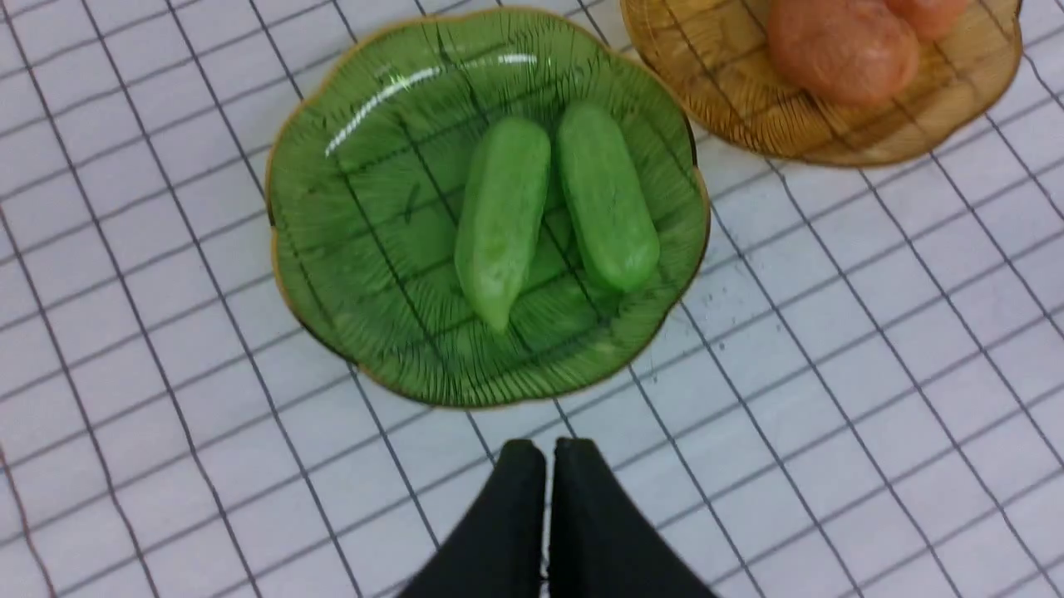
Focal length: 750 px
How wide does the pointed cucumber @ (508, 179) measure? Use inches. Probably around 1.8 in.
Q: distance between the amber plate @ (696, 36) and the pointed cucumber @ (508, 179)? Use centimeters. Straight line: 18.2 cm.
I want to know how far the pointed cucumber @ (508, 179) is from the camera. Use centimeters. About 41.8 cm from the camera.
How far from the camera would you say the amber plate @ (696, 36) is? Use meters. 0.498 m or so.
